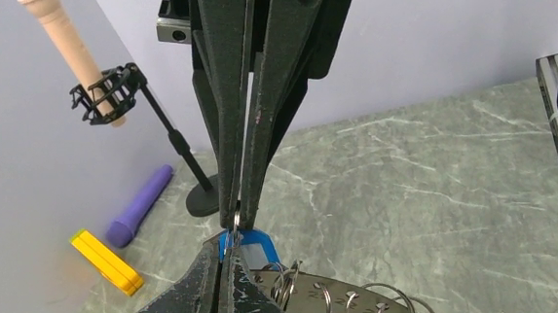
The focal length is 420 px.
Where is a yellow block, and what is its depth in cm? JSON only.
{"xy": [104, 260], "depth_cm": 68.1}
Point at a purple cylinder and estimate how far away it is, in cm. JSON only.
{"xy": [124, 226], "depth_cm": 79.9}
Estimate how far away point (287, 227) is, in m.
0.631
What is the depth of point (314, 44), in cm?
16.8
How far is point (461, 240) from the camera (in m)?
0.474
